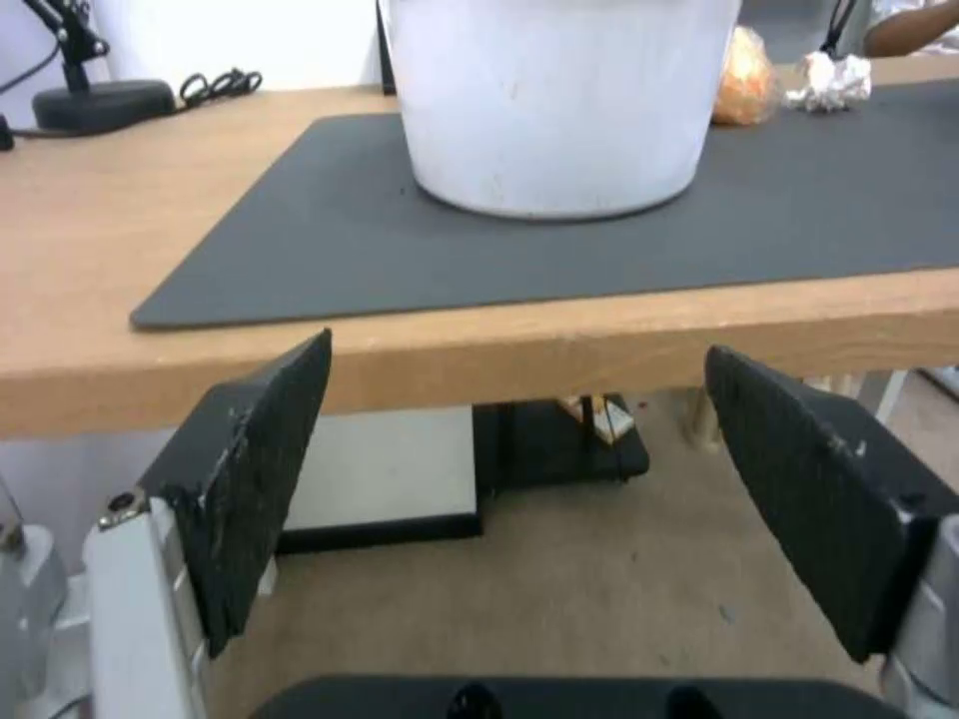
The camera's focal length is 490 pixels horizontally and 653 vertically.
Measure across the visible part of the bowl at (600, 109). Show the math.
True size ≈ 17.4 cm
Edges: (401, 109), (711, 109)
Apparent size = 711 - 401 = 310 px
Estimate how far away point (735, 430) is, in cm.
11.2
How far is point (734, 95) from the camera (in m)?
0.407
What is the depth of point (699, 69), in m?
0.242
